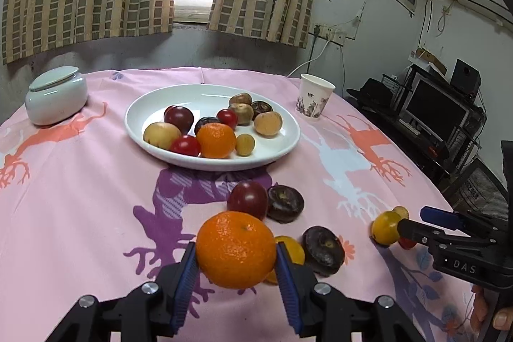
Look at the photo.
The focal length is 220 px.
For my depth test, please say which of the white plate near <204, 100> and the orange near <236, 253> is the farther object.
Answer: white plate
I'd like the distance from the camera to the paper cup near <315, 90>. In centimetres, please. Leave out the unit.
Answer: 36.0
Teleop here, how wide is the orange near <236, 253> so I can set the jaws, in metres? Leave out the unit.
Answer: 0.041
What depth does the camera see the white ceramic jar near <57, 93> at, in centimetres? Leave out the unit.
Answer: 25.5
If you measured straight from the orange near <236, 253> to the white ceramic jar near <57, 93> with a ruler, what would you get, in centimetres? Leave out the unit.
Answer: 39.2
